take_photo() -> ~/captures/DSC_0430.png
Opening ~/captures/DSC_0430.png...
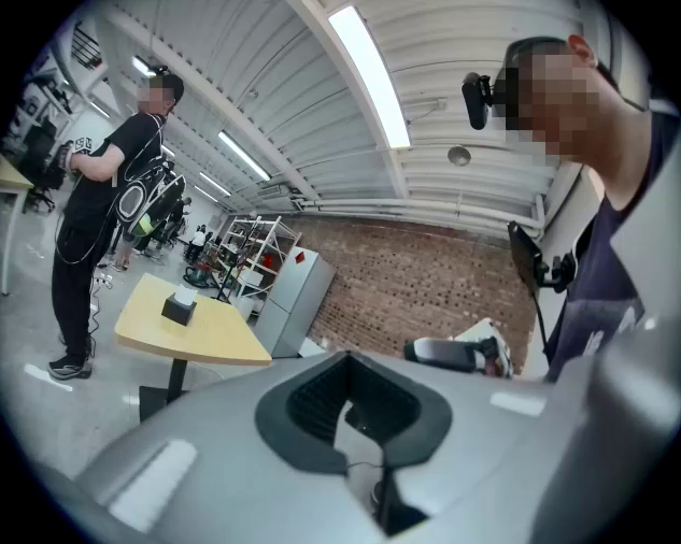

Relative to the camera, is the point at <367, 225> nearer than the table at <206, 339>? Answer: no
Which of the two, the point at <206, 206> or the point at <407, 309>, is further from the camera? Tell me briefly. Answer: It would be the point at <206, 206>.
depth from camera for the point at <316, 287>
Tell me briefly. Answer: Maybe 2.17 m.
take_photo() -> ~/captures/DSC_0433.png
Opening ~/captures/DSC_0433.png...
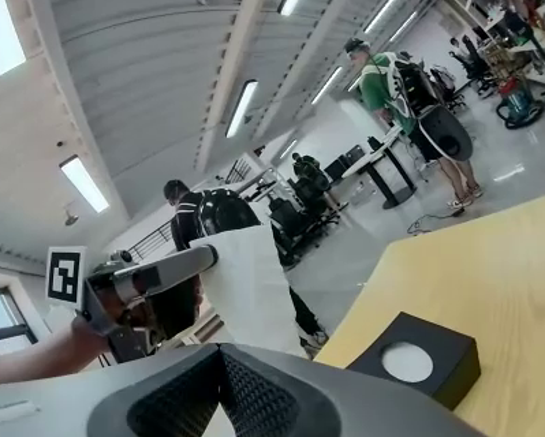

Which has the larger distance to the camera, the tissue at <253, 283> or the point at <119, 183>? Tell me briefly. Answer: The point at <119, 183> is more distant.
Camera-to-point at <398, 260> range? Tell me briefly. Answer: The depth is 0.48 m.
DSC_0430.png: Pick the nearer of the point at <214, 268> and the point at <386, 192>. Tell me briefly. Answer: The point at <386, 192>, by the look of it.
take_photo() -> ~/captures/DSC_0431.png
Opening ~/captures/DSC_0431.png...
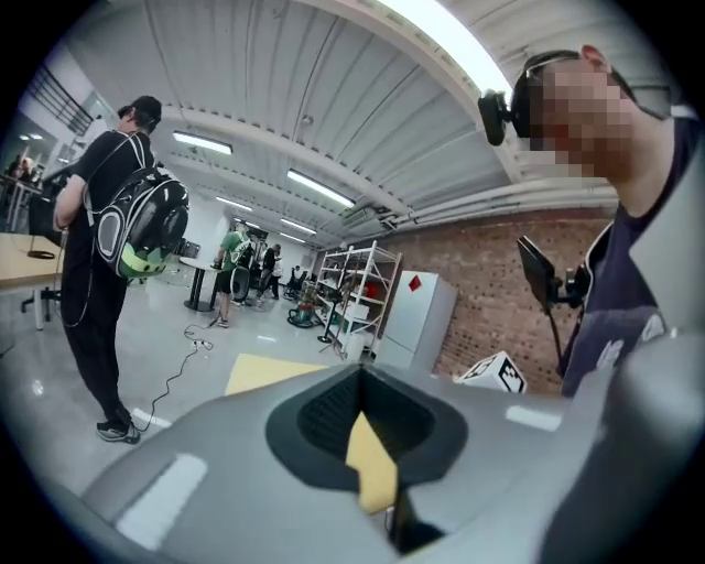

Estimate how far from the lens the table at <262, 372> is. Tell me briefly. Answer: Roughly 0.52 m.
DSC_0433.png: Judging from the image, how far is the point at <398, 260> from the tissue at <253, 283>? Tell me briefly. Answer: It comes to 0.43 m.
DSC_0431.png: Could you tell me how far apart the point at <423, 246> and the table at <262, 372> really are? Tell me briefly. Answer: It's about 2.70 m.
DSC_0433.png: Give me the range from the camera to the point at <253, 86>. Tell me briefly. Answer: It's about 2.66 m away.
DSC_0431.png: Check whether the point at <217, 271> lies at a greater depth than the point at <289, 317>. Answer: no
